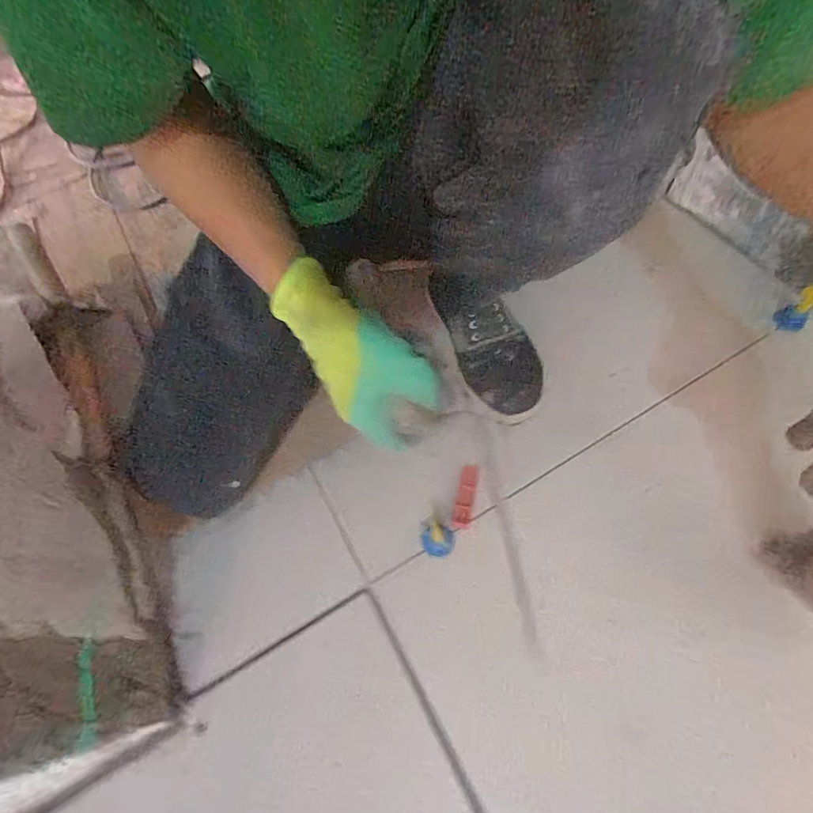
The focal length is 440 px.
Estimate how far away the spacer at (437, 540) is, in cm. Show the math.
Opposite edges: (436, 519), (436, 557)
Actual size: about 4.0 cm
Size in the image = 557 - 519 = 38 px
Depth = focal length * actual size / size in the image = 440 * 4.0 / 38 = 46.3 cm
